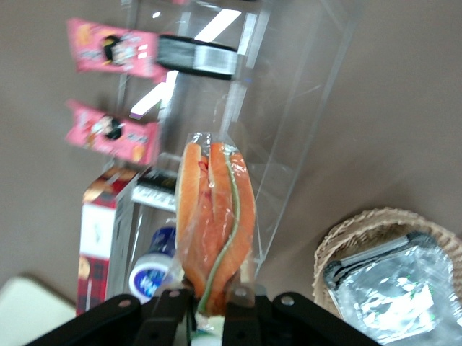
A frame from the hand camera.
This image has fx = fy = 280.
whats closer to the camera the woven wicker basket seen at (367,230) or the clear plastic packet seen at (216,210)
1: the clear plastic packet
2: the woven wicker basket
1: the clear plastic packet

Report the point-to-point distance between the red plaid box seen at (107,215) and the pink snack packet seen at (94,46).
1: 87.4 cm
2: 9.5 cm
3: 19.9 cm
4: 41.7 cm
3: 19.9 cm

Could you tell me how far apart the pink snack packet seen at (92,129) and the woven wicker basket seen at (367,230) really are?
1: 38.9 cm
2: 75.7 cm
1: 38.9 cm

